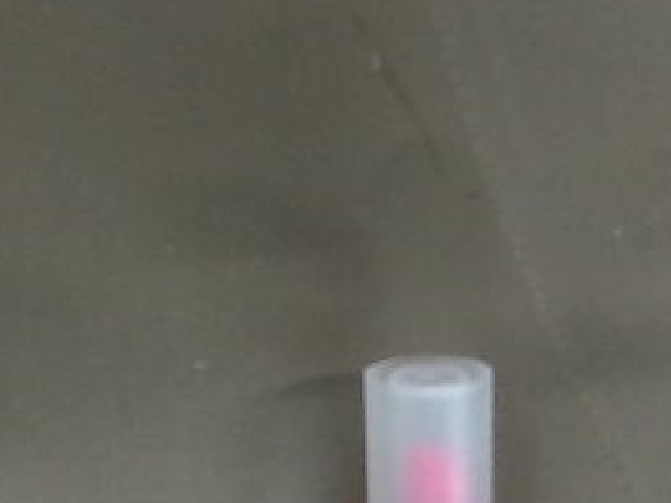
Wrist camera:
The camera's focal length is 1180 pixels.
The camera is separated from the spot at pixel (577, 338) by 15.7 cm.
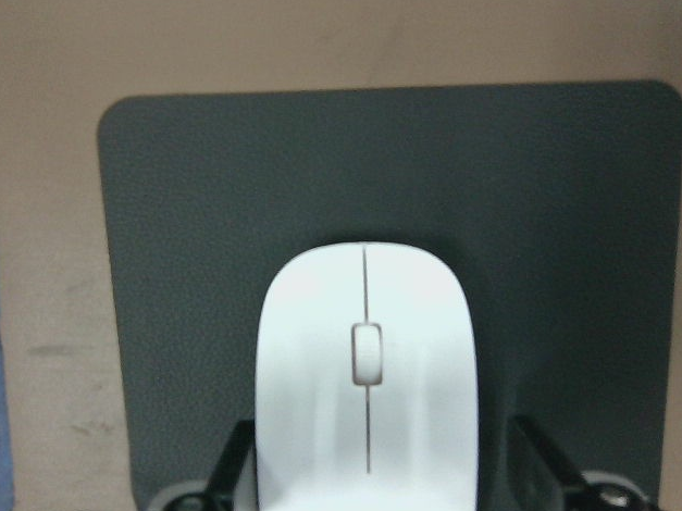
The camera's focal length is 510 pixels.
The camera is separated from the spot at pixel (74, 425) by 15.4 cm.
